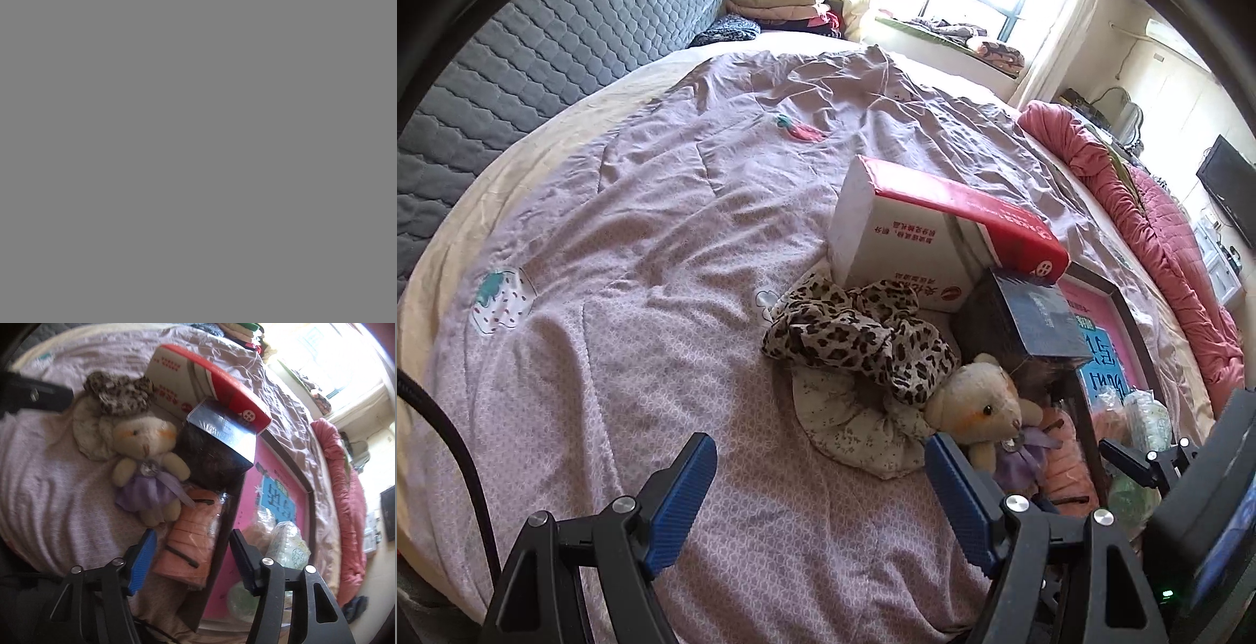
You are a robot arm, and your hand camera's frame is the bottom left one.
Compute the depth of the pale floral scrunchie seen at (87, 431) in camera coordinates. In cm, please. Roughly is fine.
about 12 centimeters
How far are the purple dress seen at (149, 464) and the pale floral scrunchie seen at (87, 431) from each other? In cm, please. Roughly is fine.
about 8 centimeters
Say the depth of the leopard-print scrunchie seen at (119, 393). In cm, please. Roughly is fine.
about 11 centimeters
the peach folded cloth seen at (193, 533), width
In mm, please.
about 39 millimeters
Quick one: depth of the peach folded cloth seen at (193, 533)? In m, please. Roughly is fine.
about 0.13 meters
